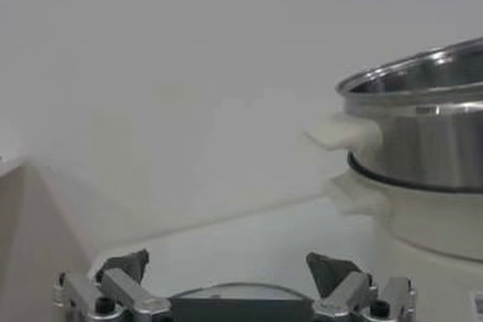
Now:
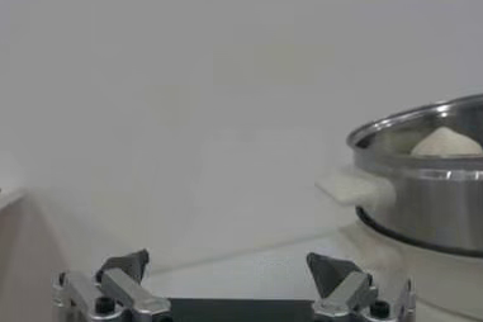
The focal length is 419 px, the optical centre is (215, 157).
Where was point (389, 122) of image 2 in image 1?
[383, 71]
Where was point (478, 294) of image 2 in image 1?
[467, 232]
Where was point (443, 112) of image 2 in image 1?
[438, 59]
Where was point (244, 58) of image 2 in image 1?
[238, 16]
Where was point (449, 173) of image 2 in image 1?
[438, 107]
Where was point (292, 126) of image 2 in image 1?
[290, 84]
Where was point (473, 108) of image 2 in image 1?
[469, 53]
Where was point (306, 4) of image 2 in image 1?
out of view
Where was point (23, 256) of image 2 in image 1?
[28, 223]
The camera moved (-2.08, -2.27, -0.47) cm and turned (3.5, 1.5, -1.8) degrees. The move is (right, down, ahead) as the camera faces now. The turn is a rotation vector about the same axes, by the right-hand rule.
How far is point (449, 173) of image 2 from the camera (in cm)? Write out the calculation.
In image 1: (438, 107)
Lens distortion: small
Without the rotation = (438, 107) rotated by (-3.5, -1.5, 1.8) degrees = (424, 140)
Shift in y = 140 - 173 = -33 px
Pixels from centre = 140 - 157 = -17 px
Depth = (focal length * move down - pixels from centre * move ahead) / shift = (419 * (-2.27) - (-17) * (-0.47)) / (-33) = (-951.13 - 7.99) / (-33) = -959.12 / (-33) = 29.1 cm
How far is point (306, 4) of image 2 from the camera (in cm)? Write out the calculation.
In image 1: out of view, so can't triangulate
Estimated depth ~ 67.6 cm
